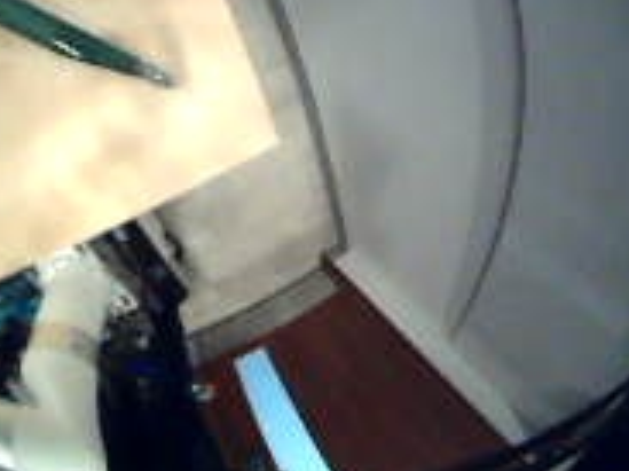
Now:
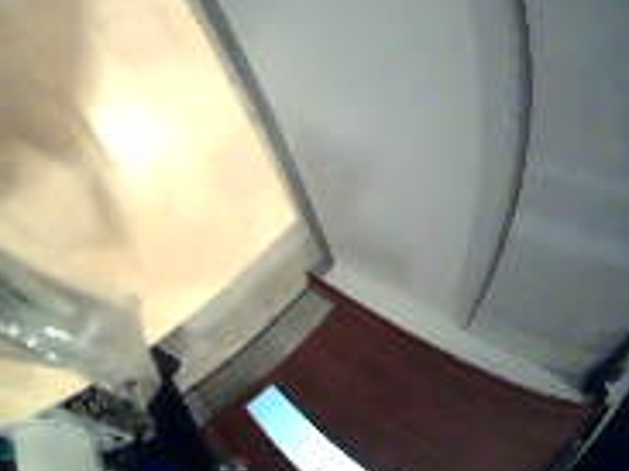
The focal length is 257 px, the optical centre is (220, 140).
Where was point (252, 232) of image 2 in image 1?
[251, 139]
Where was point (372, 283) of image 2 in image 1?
[378, 276]
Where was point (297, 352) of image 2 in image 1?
[294, 323]
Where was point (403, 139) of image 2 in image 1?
[417, 133]
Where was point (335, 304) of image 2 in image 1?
[341, 289]
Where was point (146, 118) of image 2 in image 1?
[203, 62]
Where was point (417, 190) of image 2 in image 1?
[425, 185]
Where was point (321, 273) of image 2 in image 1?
[335, 257]
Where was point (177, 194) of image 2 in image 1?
[211, 103]
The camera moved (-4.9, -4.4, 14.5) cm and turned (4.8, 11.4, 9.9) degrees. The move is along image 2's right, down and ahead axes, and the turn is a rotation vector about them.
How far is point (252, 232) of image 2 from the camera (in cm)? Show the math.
Same point in image 1: (251, 139)
Lens distortion: small
With the camera's turn undone = (251, 139) rotated by (-4.8, -11.4, -9.9) degrees = (201, 160)
Disparity in y = 160 - 232 = -72 px
Pixels from centre = 160 - 140 = 20 px
Depth = (focal length × move down - pixels from centre × move ahead) / disparity = (257 × (-4.4) - 20 × 14.5) / (-72) = (-1130.8 - 290) / (-72) = -1420.8 / (-72) = 19.7 cm
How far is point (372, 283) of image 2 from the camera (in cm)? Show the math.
Same point in image 1: (378, 276)
Lens distortion: too large to triangulate
Depth ≈ 110.0 cm
